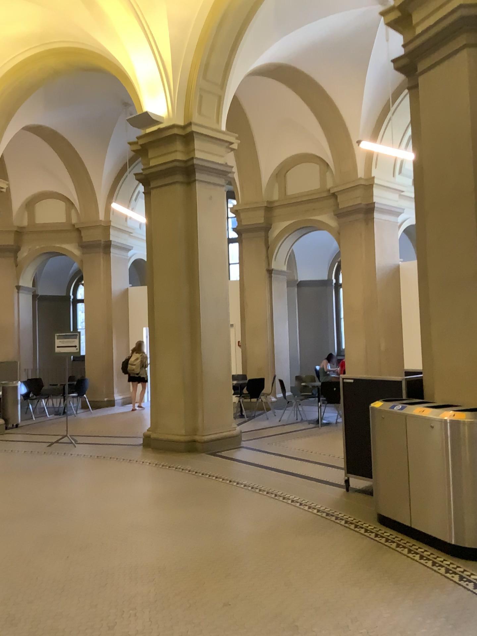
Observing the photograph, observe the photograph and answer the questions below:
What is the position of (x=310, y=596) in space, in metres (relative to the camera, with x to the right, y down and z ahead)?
(0.44, 1.72, 3.19)

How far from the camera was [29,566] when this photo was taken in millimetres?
3711

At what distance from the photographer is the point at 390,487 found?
4.21 metres

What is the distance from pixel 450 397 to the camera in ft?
14.8

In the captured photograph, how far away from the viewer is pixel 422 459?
390cm

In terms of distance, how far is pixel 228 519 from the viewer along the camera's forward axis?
4.57 m

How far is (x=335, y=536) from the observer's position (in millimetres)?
4086

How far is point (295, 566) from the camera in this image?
360 cm

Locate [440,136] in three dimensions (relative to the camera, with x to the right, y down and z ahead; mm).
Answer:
(1745, -1505, 4574)

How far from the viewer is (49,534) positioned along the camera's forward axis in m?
4.29

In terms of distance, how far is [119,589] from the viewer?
3.38 m

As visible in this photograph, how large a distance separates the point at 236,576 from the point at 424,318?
2.72m

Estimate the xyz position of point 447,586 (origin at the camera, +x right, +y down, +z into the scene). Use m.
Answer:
(1.30, 1.70, 3.28)

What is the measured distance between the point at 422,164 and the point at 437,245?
2.45 ft
